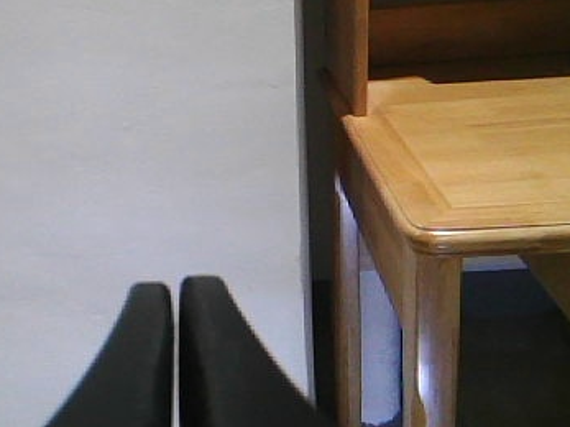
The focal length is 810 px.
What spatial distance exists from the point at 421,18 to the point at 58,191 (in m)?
0.54

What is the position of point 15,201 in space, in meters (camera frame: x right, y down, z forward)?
(-0.316, -0.012, 0.936)

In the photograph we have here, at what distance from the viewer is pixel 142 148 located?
92.6 cm

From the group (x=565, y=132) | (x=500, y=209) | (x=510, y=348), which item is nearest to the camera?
(x=500, y=209)

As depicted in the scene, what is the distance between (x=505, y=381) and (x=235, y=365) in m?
1.69

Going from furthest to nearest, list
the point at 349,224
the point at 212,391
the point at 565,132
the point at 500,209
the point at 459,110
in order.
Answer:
1. the point at 349,224
2. the point at 459,110
3. the point at 565,132
4. the point at 500,209
5. the point at 212,391

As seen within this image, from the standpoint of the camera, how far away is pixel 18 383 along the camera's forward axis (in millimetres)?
1041

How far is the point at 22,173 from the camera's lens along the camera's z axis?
0.92 meters

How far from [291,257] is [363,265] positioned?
0.18m

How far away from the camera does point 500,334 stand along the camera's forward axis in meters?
1.84

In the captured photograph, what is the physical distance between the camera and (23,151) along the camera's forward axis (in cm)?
91.1

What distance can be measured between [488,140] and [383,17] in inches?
12.84

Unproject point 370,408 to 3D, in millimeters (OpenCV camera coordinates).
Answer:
(137, 320, 1433)

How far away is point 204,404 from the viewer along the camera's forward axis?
0.09 meters

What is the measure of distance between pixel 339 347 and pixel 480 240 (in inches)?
24.76

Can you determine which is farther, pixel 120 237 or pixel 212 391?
pixel 120 237

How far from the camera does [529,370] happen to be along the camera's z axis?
173.1 cm

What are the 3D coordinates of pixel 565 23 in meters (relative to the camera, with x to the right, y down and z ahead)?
(0.370, -0.255, 1.138)

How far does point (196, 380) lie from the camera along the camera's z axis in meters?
0.10

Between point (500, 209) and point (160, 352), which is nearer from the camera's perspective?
point (160, 352)

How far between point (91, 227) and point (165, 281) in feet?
0.37

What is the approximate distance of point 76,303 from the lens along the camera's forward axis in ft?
3.28

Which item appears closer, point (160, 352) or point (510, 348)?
point (160, 352)
